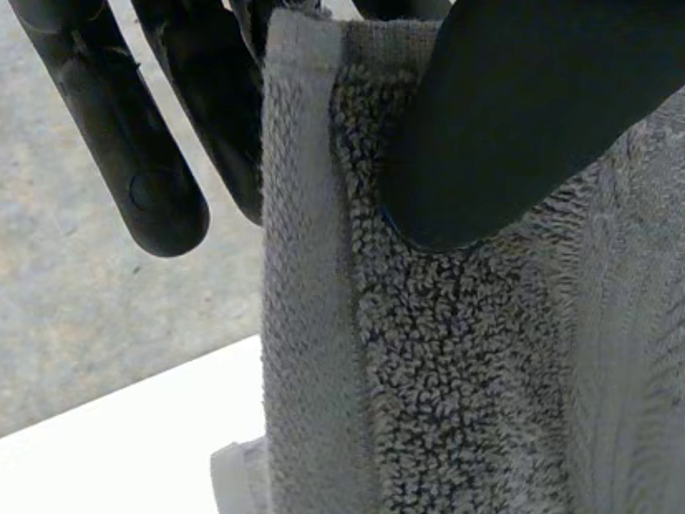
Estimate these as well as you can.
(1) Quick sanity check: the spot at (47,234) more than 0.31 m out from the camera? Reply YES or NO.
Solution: YES
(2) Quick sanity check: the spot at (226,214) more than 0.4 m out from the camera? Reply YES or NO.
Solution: YES
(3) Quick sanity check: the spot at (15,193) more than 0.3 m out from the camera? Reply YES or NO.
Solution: YES
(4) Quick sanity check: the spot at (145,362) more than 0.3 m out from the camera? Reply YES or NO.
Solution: YES
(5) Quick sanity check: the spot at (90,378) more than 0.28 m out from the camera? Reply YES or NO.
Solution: YES
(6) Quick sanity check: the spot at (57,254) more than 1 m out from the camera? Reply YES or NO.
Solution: NO
